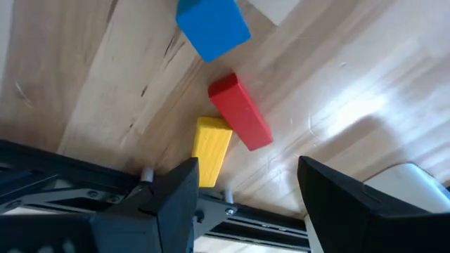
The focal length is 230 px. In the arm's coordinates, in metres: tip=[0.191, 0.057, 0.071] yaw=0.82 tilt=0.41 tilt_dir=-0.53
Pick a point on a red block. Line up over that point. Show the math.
Red block: pixel (235, 105)
Spot straight below the gripper: (233, 79)
Error right in the picture: about 0.001 m
Error up in the picture: about -0.021 m
Picture right, in the arm's axes = (cos(yaw), sin(yaw)) = (cos(0.82), sin(0.82)) = (0.682, 0.731)
Picture up, in the arm's axes = (-sin(yaw), cos(yaw)) = (-0.731, 0.682)
Move = error right * picture right + error up * picture up = 0.001 * (0.682, 0.731) + (-0.021) * (-0.731, 0.682) = (0.016, -0.014) m
Target = tip + move = (0.191, 0.057) + (0.016, -0.014) = (0.207, 0.043) m
Length of the move = sqrt(0.016^2 + (-0.014)^2) = 0.021 m
Lined up already (within 0.02 m)? 0.021 >= 0.02, so no
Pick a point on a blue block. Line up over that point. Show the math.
Blue block: pixel (209, 18)
Spot straight below the gripper: (233, 79)
Error right in the picture: about -0.015 m
Error up in the picture: about 0.050 m
Picture right, in the arm's axes = (cos(yaw), sin(yaw)) = (cos(0.82), sin(0.82)) = (0.682, 0.731)
Picture up, in the arm's axes = (-sin(yaw), cos(yaw)) = (-0.731, 0.682)
Move = error right * picture right + error up * picture up = -0.015 * (0.682, 0.731) + 0.050 * (-0.731, 0.682) = (-0.047, 0.023) m
Target = tip + move = (0.191, 0.057) + (-0.047, 0.023) = (0.144, 0.080) m
Length of the move = sqrt((-0.047)^2 + 0.023^2) = 0.052 m
Lined up already (within 0.02 m)? 0.052 >= 0.02, so no
